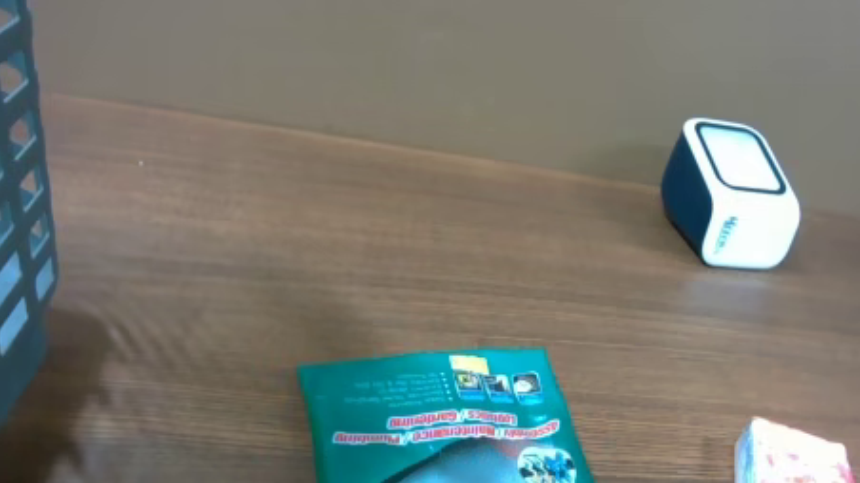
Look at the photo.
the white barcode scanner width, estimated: 12 cm
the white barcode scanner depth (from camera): 51 cm
